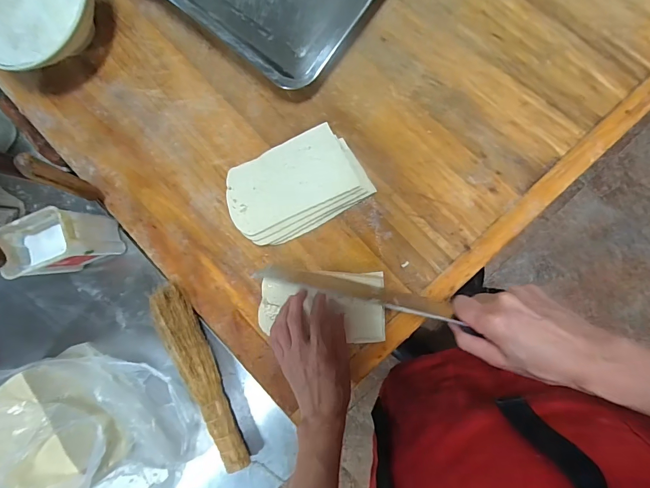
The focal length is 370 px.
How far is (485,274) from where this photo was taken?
1236 mm

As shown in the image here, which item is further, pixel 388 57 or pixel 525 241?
pixel 525 241

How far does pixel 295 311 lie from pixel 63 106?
0.47 metres

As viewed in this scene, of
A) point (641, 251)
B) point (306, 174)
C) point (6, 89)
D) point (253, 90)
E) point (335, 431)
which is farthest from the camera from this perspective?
point (641, 251)

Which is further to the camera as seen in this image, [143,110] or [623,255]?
[623,255]

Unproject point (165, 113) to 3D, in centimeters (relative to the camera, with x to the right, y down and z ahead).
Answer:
(-22.7, -18.4, 52.2)

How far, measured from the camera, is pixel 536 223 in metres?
1.26

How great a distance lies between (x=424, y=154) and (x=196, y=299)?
0.36 meters

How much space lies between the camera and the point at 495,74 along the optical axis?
1.484 ft

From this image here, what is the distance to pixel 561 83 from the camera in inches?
17.31

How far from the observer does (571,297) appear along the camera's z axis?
122.7cm

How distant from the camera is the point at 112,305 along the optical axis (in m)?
0.55

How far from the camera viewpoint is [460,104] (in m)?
0.46

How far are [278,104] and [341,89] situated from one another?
86 mm

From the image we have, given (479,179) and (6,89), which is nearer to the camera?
(479,179)

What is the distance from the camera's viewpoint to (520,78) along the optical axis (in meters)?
0.45

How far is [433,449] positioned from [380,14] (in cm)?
53.0

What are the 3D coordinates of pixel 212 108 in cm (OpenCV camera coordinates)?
(-15.6, -18.7, 51.0)

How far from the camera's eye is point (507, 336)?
29.2 centimetres

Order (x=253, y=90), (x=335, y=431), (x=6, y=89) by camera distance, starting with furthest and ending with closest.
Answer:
1. (x=6, y=89)
2. (x=253, y=90)
3. (x=335, y=431)

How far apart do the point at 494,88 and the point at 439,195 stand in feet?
0.48

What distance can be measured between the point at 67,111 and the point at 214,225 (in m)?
0.29

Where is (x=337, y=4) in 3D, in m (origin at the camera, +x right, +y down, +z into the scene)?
(0.017, -0.314, 0.483)
